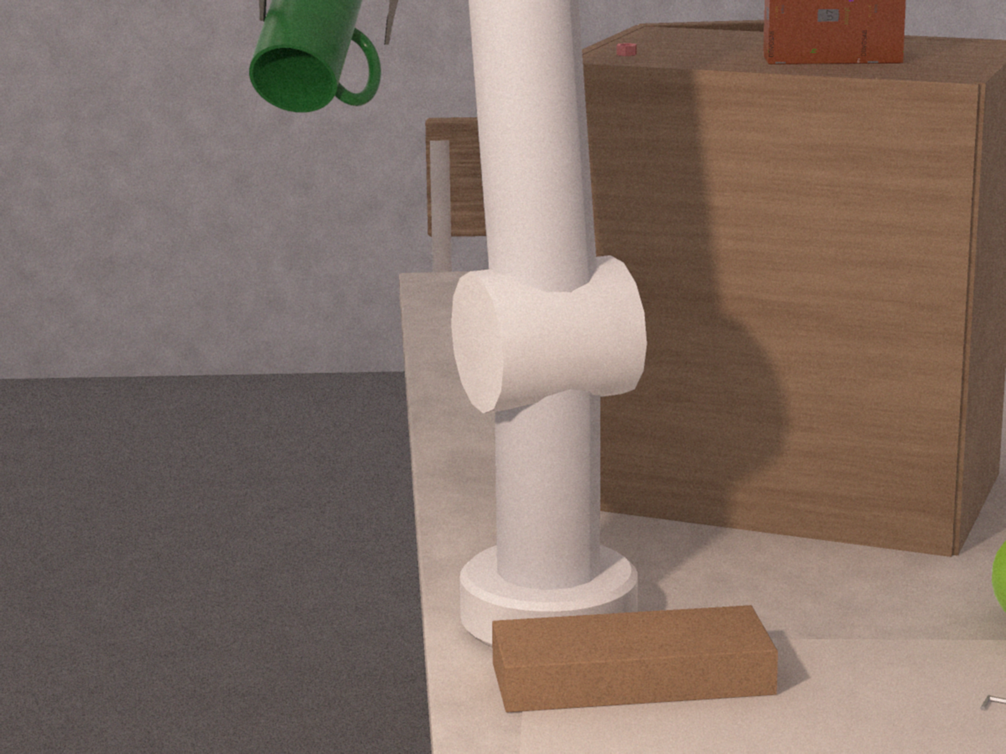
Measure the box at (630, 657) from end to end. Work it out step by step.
Physical size ≈ 16.2 cm
Edge pixels: (494, 666), (776, 649)
Size in the image = √((776 - 494)² + (666 - 649)²) = 283 px
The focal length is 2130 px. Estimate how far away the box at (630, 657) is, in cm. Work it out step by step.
Distance = focal length × physical size / size in the image = 2130 × 16.2 / 283 = 121.9 cm
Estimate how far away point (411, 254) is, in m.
4.654
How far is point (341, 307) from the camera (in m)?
4.687
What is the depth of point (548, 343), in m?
1.232
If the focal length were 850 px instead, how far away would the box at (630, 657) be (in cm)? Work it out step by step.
Distance = focal length × physical size / size in the image = 850 × 16.2 / 283 = 48.7 cm
